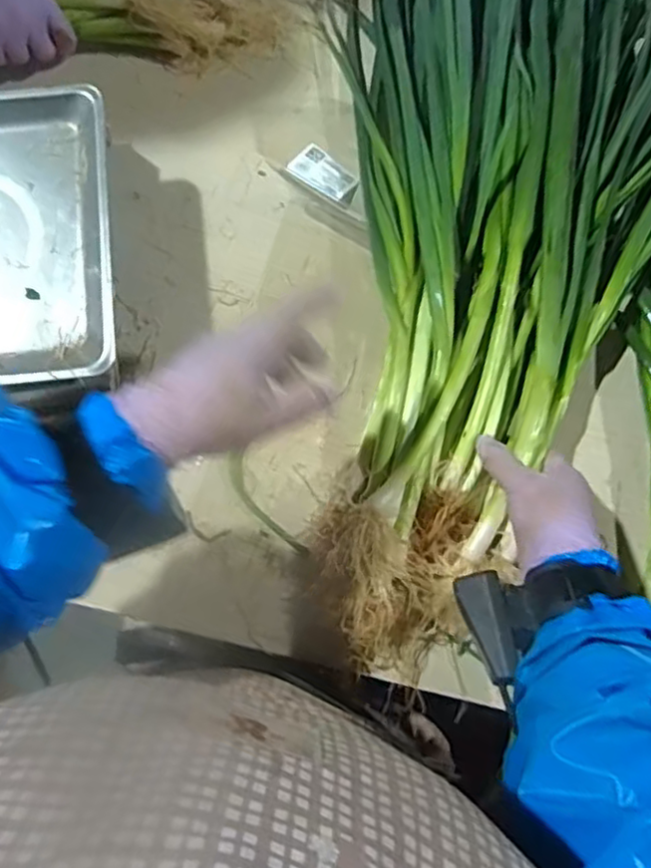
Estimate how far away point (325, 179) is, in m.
0.635
